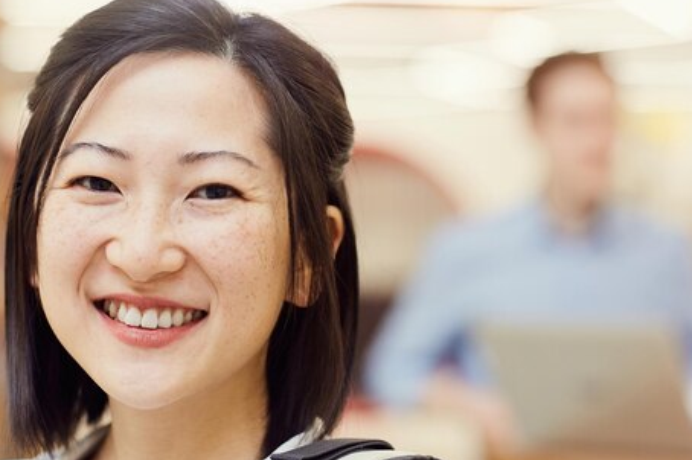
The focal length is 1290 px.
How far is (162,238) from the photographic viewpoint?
1066 mm

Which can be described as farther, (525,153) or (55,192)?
(525,153)

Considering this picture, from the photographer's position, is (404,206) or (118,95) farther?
(404,206)

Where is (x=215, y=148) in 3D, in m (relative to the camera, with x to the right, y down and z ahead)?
(-0.11, -0.07, 1.09)

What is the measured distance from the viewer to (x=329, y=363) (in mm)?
1240

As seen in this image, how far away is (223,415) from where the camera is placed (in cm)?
119

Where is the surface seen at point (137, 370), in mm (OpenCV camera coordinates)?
(-176, 119, 1090)

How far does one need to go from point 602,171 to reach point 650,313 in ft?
1.42

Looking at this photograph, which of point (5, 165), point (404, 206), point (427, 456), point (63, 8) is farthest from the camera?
point (404, 206)

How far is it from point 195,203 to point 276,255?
9cm

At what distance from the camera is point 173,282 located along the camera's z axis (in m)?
1.08

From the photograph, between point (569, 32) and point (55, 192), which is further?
point (569, 32)

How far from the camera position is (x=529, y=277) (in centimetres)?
374

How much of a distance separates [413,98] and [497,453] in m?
9.18

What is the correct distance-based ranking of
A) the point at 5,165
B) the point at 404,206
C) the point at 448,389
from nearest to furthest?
1. the point at 448,389
2. the point at 5,165
3. the point at 404,206

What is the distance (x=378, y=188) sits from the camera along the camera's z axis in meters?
11.9

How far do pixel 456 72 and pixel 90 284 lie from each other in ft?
32.8

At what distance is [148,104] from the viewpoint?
43.3 inches

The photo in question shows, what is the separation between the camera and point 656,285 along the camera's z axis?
3682mm

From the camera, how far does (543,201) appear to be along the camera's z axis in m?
3.76

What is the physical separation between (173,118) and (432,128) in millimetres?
11782

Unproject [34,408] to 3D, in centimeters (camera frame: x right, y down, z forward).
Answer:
(-32, 18, 131)

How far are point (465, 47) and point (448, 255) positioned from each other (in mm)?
5935
